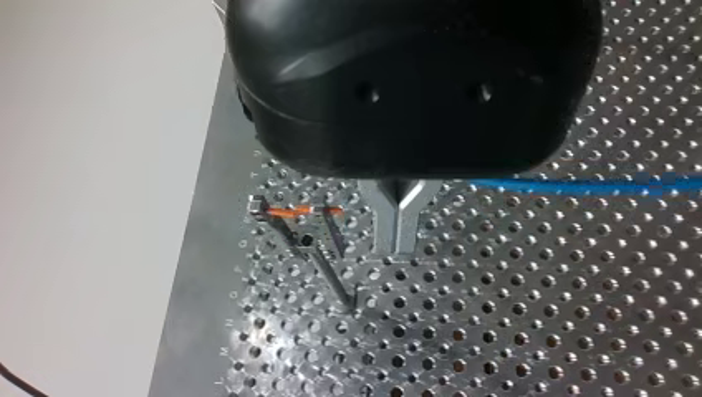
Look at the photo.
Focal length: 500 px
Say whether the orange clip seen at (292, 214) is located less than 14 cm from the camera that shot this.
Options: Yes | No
No
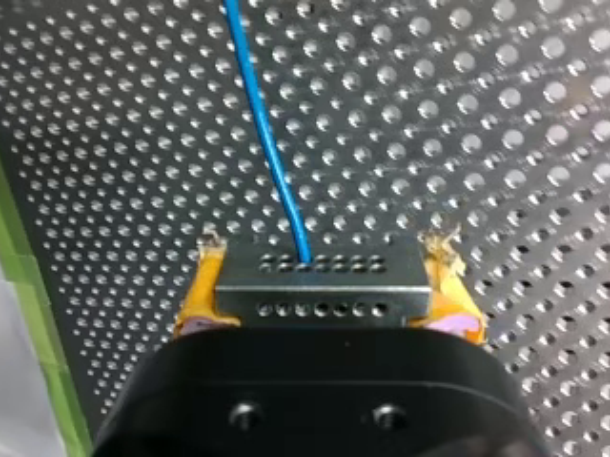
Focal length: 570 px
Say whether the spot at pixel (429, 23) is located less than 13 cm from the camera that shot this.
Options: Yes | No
No
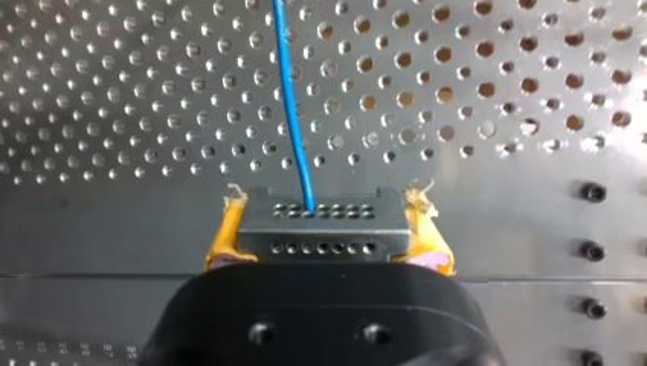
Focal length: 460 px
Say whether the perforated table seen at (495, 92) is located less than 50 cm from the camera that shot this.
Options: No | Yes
Yes
